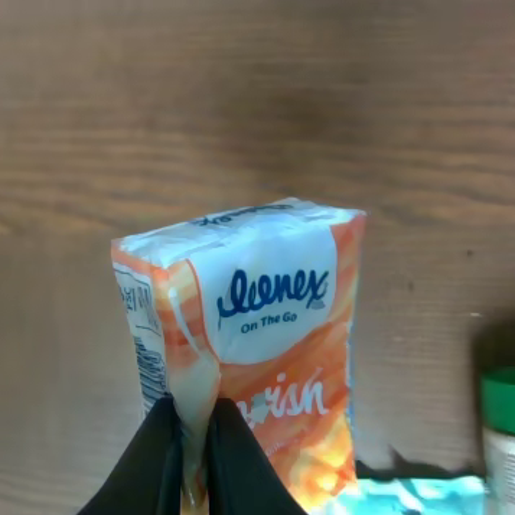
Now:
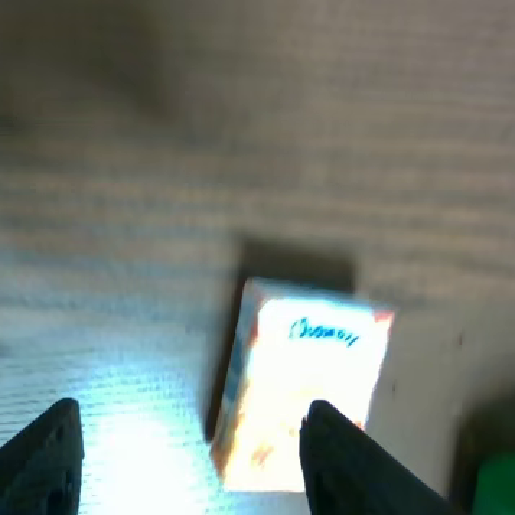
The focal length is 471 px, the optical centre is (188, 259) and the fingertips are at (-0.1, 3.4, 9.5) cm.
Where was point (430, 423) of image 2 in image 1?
[446, 323]
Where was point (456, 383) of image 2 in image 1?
[470, 292]
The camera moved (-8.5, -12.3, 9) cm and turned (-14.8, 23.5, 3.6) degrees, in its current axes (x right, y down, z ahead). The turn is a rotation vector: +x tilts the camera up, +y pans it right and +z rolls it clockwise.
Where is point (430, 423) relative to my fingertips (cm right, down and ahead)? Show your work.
In image 1: (446, 323)
Lens distortion: small
With the camera's turn undone = (446, 323) rotated by (14.8, -23.5, -3.6) degrees = (230, 190)
Parallax in y = 190 − 423 = -233 px
Pixels from centre = 190 − 259 = -69 px
Depth = (focal length × move down − pixels from centre × move ahead) / parallax = (471 × (-12.3) − (-69) × 9) / (-233) = (-5793.3 − (-621)) / (-233) = -5172.3 / (-233) = 22.2 cm
Right of the camera = (x − centre x) × depth / focal length = (430 − 188) × 22.2 / 471 = 11.4 cm
Down from the camera = (y − centre y) × depth / focal length = (423 − 259) × 22.2 / 471 = 7.7 cm
From the fingertips = (right, down, depth) − fingertips = (11.4, 7.7, 22.2) − (-0.1, 3.4, 9.5) = (11.5, 4.3, 12.7) cm
Between the fingers? no
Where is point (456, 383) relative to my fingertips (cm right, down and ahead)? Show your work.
In image 1: (470, 292)
Lens distortion: small
With the camera's turn undone = (470, 292) rotated by (14.8, -23.5, -3.6) degrees = (249, 161)
Parallax in y = 161 − 383 = -222 px
Pixels from centre = 161 − 259 = -98 px
Depth = (focal length × move down − pixels from centre × move ahead) / parallax = (471 × (-12.3) − (-98) × 9) / (-222) = (-5793.3 − (-882)) / (-222) = -4911.3 / (-222) = 22.1 cm
Right of the camera = (x − centre x) × depth / focal length = (456 − 188) × 22.1 / 471 = 12.6 cm
Down from the camera = (y − centre y) × depth / focal length = (383 − 259) × 22.1 / 471 = 5.8 cm
From the fingertips = (right, down, depth) − fingertips = (12.6, 5.8, 22.1) − (-0.1, 3.4, 9.5) = (12.7, 2.4, 12.6) cm
Between the fingers? no
